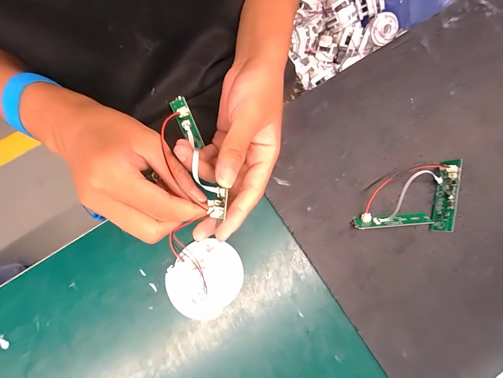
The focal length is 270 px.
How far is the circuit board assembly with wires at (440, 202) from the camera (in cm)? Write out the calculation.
Opposite edges: (352, 217), (455, 217)
True size ≈ 11.2 cm
Size in pixels = 455 − 352 = 103 px
Depth = focal length × true size / size in pixels = 270 × 11.2 / 103 = 29.4 cm
